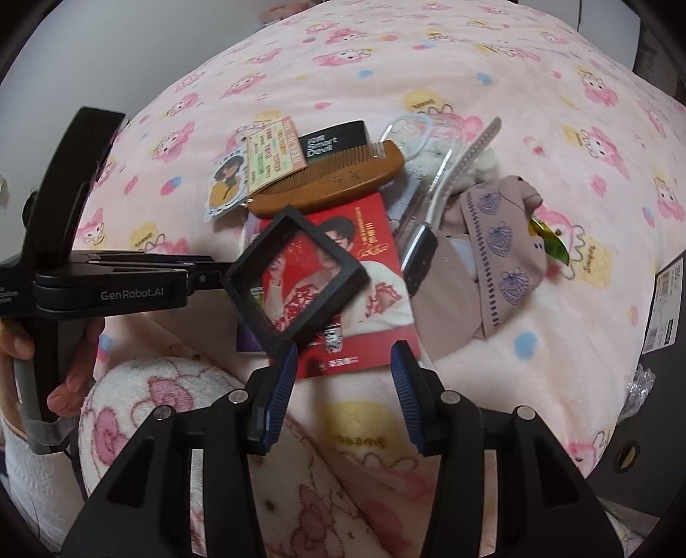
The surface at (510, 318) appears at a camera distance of 14.0 centimetres.
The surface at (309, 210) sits 16.2 centimetres from the camera.
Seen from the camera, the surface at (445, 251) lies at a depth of 15.4 centimetres.
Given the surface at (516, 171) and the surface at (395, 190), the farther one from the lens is the surface at (516, 171).
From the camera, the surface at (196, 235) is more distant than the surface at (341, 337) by 7.8 centimetres.
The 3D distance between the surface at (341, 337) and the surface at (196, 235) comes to 17.1 centimetres.
